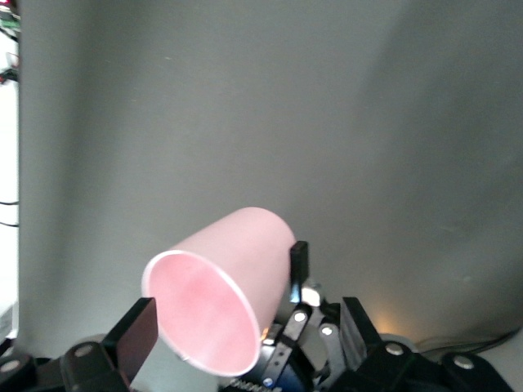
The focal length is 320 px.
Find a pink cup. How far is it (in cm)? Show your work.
Location: (216, 286)
Opposite edges: (184, 358), (242, 208)
Apparent span = √((242 − 184)² + (358 − 208)²) = 161 px
Actual span ≈ 11.9 cm
Depth = focal length × actual span ÷ apparent span = 320 × 11.9 ÷ 161 = 23.7 cm
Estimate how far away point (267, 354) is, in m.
0.319
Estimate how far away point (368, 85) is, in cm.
48.5
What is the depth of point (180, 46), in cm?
48.6
